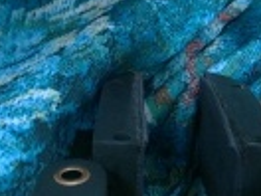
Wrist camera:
> please estimate depth for the spot at pixel column 155, row 52
Use cm. Roughly is fine. Answer in a sentence.
The camera is 10 cm from the spot at pixel column 155, row 52.
> please estimate depth for the spot at pixel column 16, row 74
Use cm. Roughly is fine. Answer in a sentence.
The camera is 9 cm from the spot at pixel column 16, row 74.
> please estimate depth for the spot at pixel column 160, row 18
Use cm. Roughly is fine. Answer in a sentence.
The camera is 10 cm from the spot at pixel column 160, row 18.
